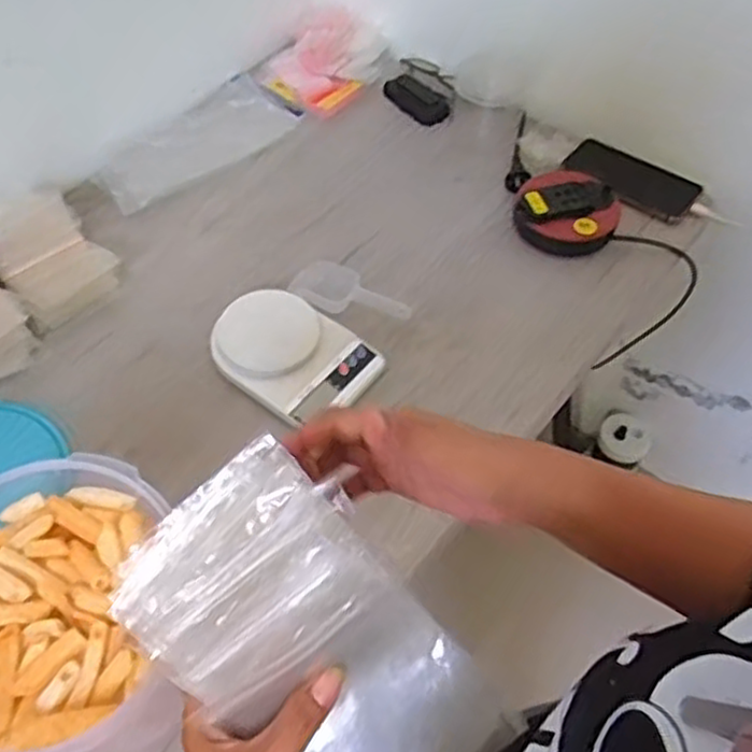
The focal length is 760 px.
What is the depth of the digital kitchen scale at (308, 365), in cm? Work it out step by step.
Edges: (225, 307), (353, 403)
Real span ≈ 17.8 cm
Span in pixels = √((353 - 225)² + (403 - 307)²) = 160 px
Distance from the camera = focal length · real span / span in pixels = 760 · 17.8 / 160 = 84.5 cm
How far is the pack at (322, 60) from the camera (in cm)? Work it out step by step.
Edges: (365, 21), (287, 107)
Real span ≈ 17.8 cm
Span in pixels = √((365 - 287)² + (107 - 21)²) = 116 px
Distance from the camera = focal length · real span / span in pixels = 760 · 17.8 / 116 = 116.6 cm
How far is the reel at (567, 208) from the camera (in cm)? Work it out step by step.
Edges: (512, 213), (621, 213)
Real span ≈ 13.5 cm
Span in pixels = 621 - 512 = 109 px
Distance from the camera = focal length · real span / span in pixels = 760 · 13.5 / 109 = 94.1 cm
